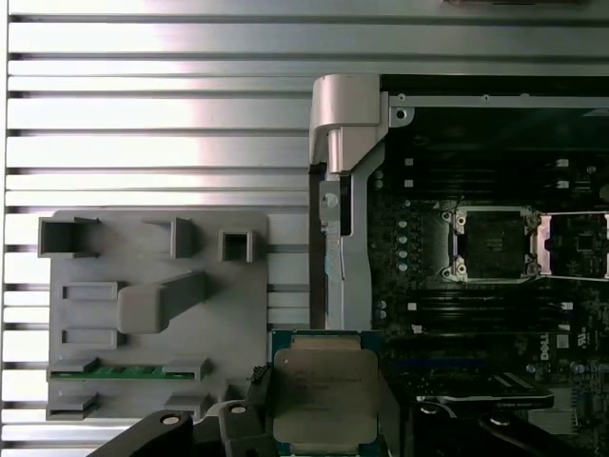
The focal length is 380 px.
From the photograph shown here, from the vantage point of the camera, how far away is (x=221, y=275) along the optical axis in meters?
0.379

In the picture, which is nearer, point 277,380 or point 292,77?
point 277,380

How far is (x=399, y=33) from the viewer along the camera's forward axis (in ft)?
1.286

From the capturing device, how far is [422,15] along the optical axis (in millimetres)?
393

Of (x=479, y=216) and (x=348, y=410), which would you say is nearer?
(x=348, y=410)

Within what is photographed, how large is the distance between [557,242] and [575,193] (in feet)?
0.169

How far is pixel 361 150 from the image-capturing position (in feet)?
0.722

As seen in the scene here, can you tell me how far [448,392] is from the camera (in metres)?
0.303

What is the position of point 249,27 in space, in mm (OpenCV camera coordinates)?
(-55, -214, 391)

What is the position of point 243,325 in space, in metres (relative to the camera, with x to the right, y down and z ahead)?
(-0.060, 0.093, 0.378)

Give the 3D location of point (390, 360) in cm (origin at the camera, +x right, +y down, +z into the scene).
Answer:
(8.5, 12.3, 36.2)

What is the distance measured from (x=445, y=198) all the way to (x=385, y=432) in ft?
0.918

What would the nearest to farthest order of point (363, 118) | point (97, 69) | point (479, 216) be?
point (363, 118)
point (479, 216)
point (97, 69)

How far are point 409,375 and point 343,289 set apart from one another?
0.558 ft

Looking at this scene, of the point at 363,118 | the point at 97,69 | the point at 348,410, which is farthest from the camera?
the point at 97,69

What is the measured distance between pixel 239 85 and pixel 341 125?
21.1cm

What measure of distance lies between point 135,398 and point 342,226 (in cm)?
29.2

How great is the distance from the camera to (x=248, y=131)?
0.388 m

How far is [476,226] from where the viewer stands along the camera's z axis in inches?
14.36

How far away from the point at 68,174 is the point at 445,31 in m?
0.420

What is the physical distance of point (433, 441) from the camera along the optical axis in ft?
0.335

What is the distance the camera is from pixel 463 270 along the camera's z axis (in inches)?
14.24
